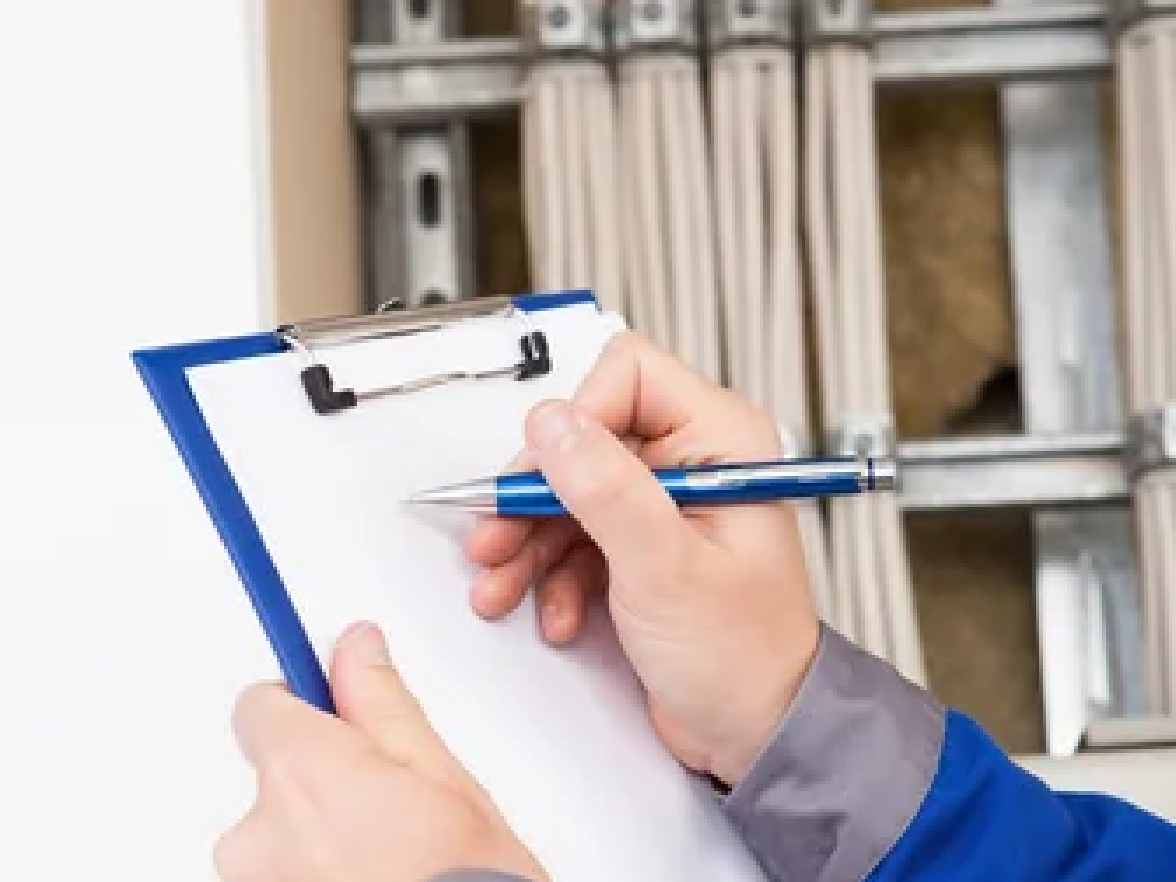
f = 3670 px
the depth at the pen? Maybe 42.5 inches.
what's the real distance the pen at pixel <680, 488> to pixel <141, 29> Estimated: 11.5 inches.
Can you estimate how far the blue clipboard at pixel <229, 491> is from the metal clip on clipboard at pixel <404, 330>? Looks like 3.7 inches.
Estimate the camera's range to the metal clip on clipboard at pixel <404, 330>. Looks like 42.9 inches.
